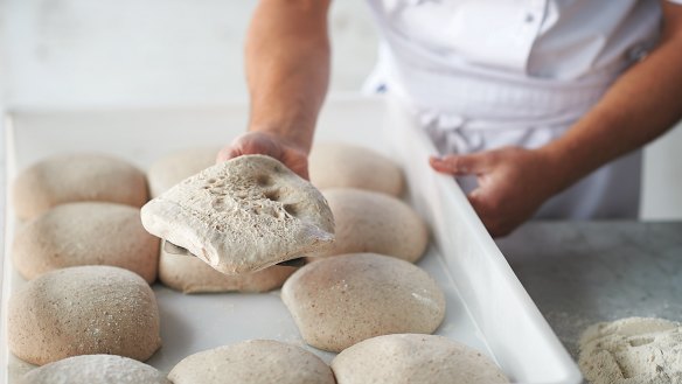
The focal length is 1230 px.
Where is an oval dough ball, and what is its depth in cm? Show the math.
Location: (361, 300)
Edge pixels: (284, 302), (444, 297)
Apparent size = √((444 − 284)² + (302 − 297)²) = 160 px
True size ≈ 15.5 cm
Depth = focal length × true size / apparent size = 1230 × 15.5 / 160 = 119.2 cm
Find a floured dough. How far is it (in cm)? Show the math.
Location: (243, 216)
Edge pixels: (143, 211), (332, 218)
Apparent size = √((332 − 143)² + (218 − 211)²) = 189 px
True size ≈ 17.0 cm
Depth = focal length × true size / apparent size = 1230 × 17.0 / 189 = 110.6 cm
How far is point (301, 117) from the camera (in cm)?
133.6
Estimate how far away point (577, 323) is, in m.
1.23
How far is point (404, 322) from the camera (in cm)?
117.2
